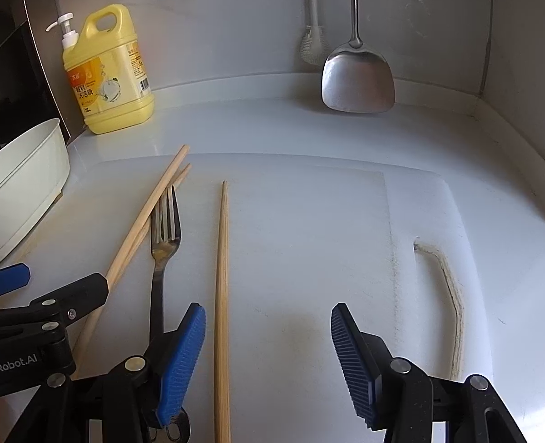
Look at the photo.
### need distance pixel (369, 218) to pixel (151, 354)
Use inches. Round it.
6

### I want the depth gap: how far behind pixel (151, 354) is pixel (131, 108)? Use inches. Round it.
12

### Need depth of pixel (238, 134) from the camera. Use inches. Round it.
13

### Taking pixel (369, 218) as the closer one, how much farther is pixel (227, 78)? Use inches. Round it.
9

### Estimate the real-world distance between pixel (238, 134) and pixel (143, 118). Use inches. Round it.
8

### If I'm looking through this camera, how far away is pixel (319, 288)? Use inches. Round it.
6

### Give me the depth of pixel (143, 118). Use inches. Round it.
16

